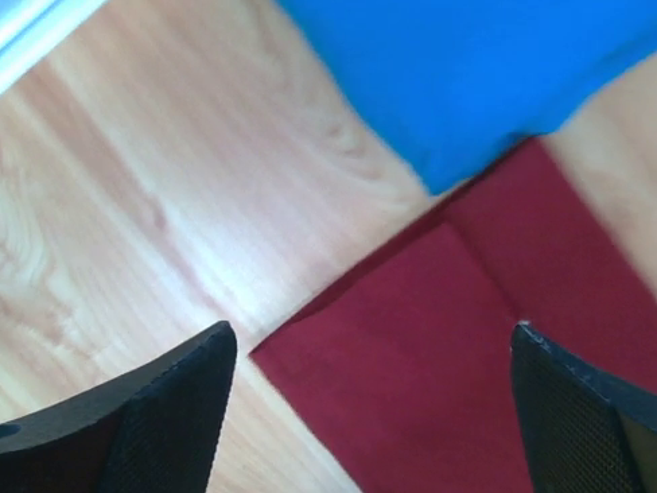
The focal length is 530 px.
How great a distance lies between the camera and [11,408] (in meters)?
0.327

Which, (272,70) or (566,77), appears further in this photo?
(272,70)

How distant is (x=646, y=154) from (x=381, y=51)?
0.561 feet

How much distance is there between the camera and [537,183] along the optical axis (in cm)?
29.2

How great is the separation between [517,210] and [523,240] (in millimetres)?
18

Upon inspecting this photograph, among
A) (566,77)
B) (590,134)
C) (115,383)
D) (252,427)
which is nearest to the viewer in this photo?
(115,383)

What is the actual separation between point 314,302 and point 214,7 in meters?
0.176

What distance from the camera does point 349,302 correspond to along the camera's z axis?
0.305m

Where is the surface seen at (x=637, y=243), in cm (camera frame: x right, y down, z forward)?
(18.3, -0.2, 29.6)

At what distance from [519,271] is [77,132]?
26.7 cm

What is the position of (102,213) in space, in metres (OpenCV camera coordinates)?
(-0.130, -0.019, 0.317)

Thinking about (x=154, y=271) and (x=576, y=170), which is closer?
(x=576, y=170)

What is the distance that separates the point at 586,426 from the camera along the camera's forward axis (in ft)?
0.298

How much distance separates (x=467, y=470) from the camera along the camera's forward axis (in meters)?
0.305

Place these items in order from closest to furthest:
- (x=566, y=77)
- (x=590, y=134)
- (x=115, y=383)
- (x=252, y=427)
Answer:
(x=115, y=383)
(x=566, y=77)
(x=590, y=134)
(x=252, y=427)

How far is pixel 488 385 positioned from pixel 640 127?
176mm

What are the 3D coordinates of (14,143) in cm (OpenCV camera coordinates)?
(-18.0, -5.9, 31.9)

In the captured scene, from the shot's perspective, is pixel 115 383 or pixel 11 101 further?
pixel 11 101

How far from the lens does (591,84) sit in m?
0.253

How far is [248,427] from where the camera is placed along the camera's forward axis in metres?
0.318

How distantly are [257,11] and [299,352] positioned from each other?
195 mm

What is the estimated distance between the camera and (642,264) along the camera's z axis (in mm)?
296

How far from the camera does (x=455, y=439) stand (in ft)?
1.000
